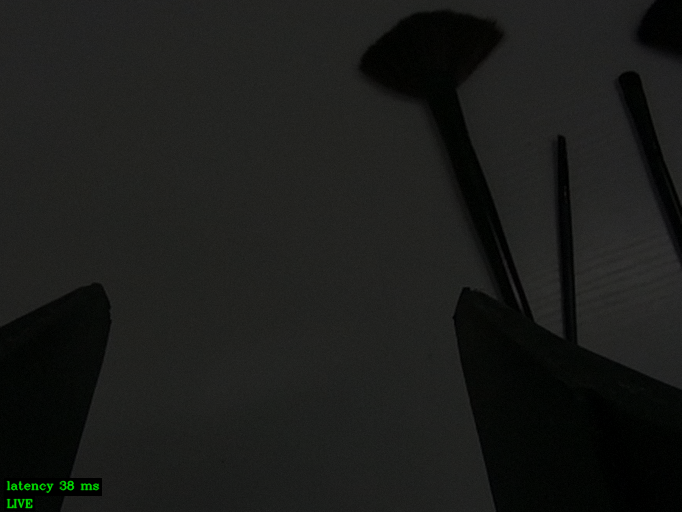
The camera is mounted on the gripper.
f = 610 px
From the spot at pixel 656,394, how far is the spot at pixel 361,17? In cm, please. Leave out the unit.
31.4

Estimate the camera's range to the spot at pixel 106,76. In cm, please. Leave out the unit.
37.3

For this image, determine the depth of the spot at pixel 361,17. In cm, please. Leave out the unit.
35.5

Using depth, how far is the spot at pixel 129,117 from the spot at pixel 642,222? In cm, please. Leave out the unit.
29.7

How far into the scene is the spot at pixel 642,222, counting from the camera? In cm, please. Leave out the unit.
31.5

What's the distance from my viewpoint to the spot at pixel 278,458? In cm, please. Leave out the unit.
32.1

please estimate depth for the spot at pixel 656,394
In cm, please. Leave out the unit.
8.6

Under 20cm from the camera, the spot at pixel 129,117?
no

